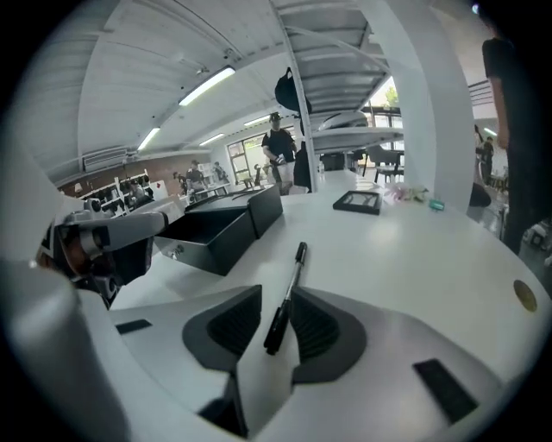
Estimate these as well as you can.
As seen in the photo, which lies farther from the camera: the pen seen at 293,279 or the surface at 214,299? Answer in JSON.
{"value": "pen seen at 293,279"}
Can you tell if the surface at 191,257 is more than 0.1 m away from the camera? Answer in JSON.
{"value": true}
